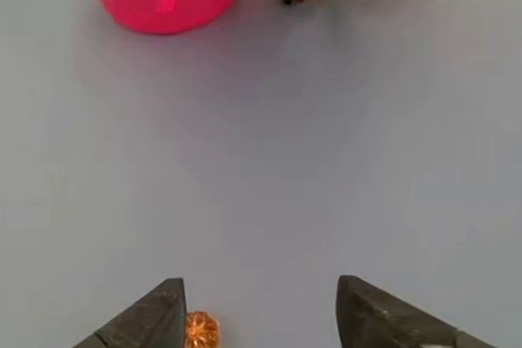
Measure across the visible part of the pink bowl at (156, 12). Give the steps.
Actual size: about 7.4 cm
Opposite edges: (110, 13), (220, 13)
Apparent size = 220 - 110 = 110 px
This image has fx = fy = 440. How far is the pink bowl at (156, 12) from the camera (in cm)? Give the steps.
Distance = focal length * actual size / apparent size = 440 * 7.4 / 110 = 29.6 cm
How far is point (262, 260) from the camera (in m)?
0.221
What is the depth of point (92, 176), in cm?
25.1
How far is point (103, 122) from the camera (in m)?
0.268
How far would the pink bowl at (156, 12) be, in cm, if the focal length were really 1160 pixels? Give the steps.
Distance = focal length * actual size / apparent size = 1160 * 7.4 / 110 = 78.0 cm
